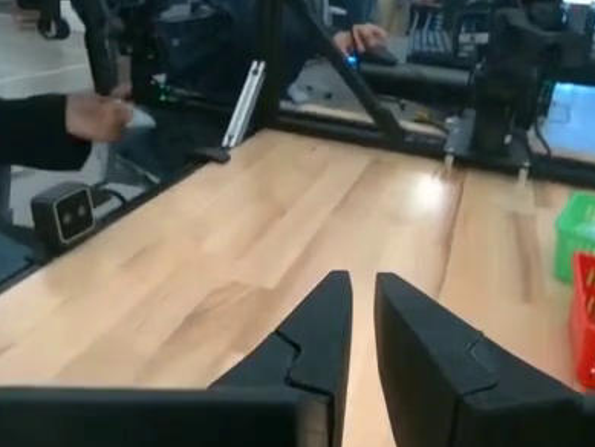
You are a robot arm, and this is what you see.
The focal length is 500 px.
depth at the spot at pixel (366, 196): 24.1 inches
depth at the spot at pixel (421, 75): 40.2 inches
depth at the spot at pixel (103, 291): 16.4 inches
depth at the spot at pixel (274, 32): 29.4 inches
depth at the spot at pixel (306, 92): 36.3 inches
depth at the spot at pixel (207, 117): 34.2 inches
